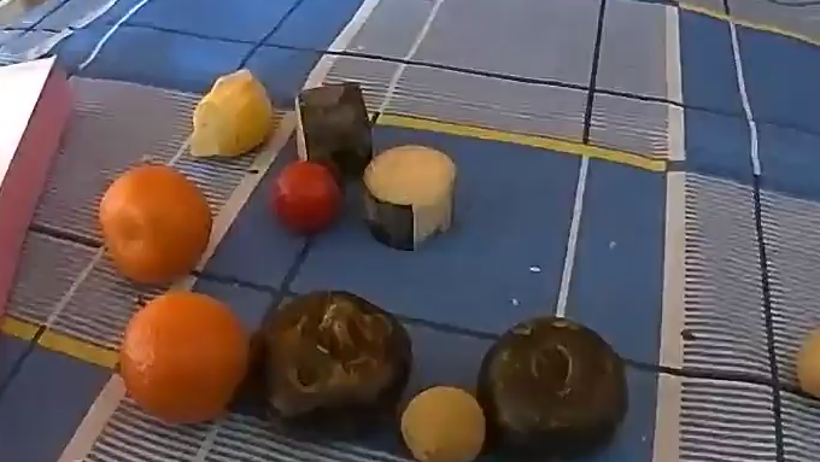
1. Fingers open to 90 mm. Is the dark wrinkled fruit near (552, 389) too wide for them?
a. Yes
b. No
b. No
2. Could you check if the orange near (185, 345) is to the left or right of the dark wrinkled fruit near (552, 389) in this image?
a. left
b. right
a. left
